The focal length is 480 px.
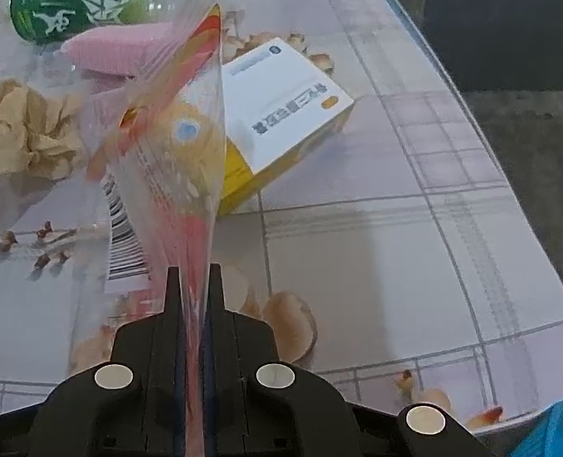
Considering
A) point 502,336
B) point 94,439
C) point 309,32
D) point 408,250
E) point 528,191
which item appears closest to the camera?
point 94,439

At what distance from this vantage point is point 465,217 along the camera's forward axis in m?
0.269

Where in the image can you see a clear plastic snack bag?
(180,154)

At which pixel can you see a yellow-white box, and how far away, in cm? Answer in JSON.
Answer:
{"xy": [281, 131], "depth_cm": 24.6}

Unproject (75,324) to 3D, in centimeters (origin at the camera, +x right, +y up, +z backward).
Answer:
(-10.2, -5.1, -22.6)

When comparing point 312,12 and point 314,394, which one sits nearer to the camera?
point 314,394

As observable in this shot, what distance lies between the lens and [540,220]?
0.867 metres

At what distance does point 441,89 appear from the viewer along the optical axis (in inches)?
13.50

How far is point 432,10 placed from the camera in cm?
92.6

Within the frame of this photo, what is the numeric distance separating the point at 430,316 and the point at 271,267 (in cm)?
8.6

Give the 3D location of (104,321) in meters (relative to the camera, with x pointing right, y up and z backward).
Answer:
(-0.087, -0.048, -0.228)

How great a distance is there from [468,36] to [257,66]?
89.2 centimetres

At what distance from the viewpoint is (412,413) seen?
0.248 ft

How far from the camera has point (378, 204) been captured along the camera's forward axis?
277 mm

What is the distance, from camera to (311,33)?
0.392 m

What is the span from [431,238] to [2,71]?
0.386 meters

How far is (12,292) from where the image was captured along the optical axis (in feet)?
0.771

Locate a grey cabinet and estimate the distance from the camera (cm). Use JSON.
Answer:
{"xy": [506, 15], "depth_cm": 93.4}

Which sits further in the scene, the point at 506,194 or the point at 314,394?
the point at 506,194

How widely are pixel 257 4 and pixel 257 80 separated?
0.207m

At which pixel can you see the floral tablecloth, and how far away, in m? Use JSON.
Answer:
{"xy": [381, 216], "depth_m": 0.270}

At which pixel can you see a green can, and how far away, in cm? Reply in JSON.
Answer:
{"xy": [71, 7], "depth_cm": 36.5}
